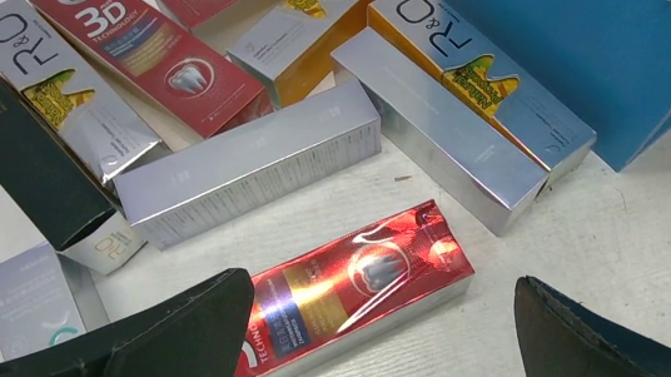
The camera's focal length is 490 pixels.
Q1. Does the right half of the photo contain less or more of the red box at pixel column 113, row 25 than the left half? Answer in JSON.
A1. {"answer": "less"}

Q2. Does dragging the silver toothpaste box at pixel column 198, row 188 leftward take it away from the middle of the image? Answer in JSON.
A2. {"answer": "yes"}

